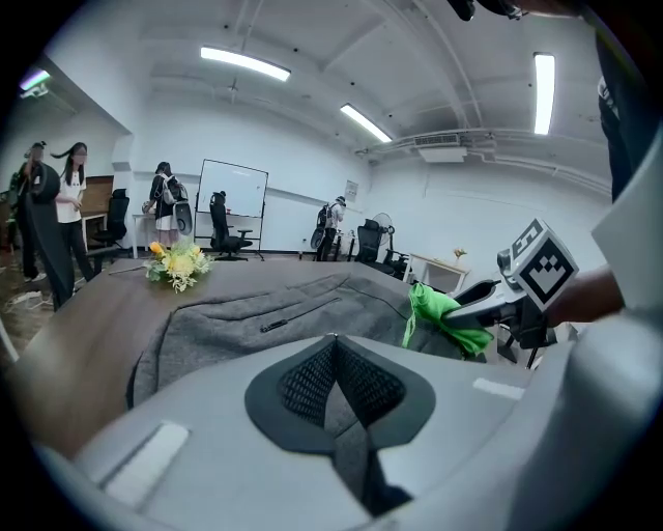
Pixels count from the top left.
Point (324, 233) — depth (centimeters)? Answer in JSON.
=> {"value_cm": 300.8}
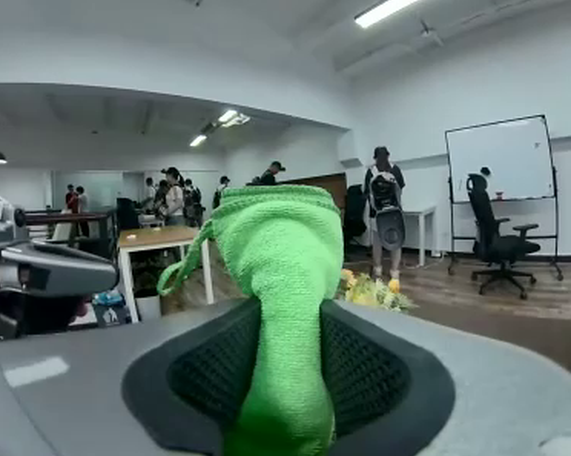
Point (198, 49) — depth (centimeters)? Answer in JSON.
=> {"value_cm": 189.5}
